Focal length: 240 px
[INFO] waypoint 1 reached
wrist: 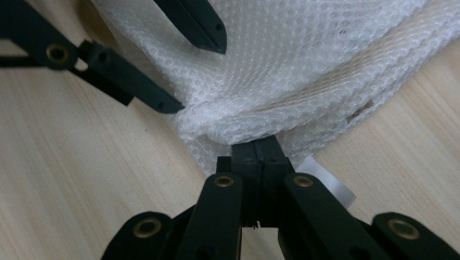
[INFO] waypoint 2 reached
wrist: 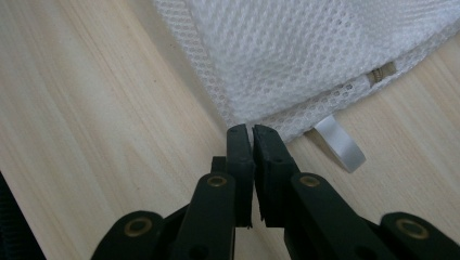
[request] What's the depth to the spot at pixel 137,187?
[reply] 0.123 m
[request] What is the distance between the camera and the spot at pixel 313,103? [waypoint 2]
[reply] 0.107 m
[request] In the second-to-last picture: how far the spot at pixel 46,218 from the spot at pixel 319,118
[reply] 0.142 m
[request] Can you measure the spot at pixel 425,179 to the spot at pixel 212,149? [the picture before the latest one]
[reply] 0.101 m
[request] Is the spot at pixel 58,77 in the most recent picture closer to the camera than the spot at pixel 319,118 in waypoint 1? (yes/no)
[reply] no
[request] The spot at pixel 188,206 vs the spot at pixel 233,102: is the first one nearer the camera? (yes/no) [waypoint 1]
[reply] no
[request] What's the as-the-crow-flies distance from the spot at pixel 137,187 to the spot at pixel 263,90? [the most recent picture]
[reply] 0.081 m
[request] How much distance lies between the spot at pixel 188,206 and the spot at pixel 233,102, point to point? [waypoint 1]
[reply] 0.057 m
